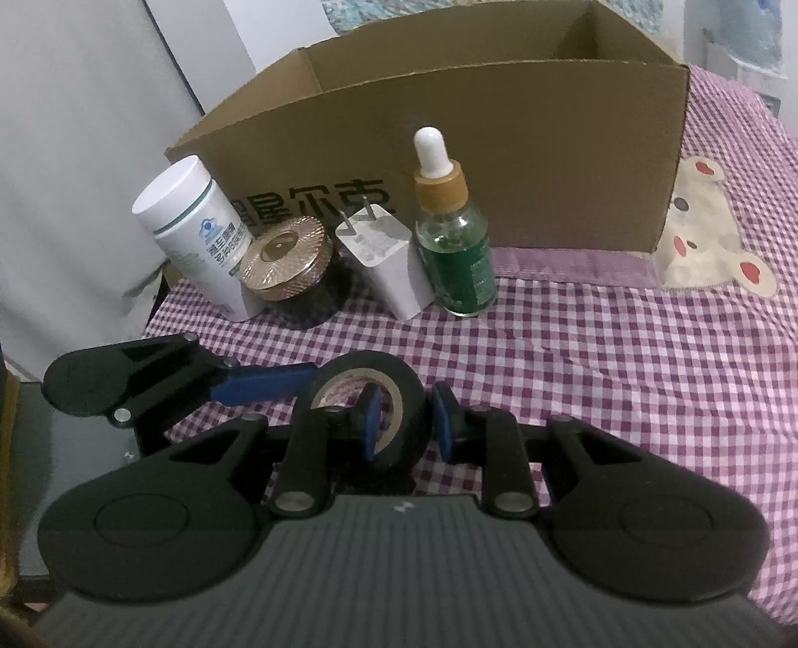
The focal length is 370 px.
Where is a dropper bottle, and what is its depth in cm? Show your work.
Location: (450, 228)
Endpoints: (415, 230), (479, 213)
Apparent size = sqrt((479 - 415)^2 + (230 - 213)^2) = 66 px
Physical size ≈ 3.1 cm
Distance = focal length * physical size / apparent size = 370 * 3.1 / 66 = 17.4 cm
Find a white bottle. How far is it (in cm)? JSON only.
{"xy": [184, 208], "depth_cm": 17.6}
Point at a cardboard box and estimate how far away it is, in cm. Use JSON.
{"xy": [558, 106], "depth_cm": 14.0}
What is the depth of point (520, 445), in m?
0.08
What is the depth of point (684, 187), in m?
0.22
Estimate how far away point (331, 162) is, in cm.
20.0
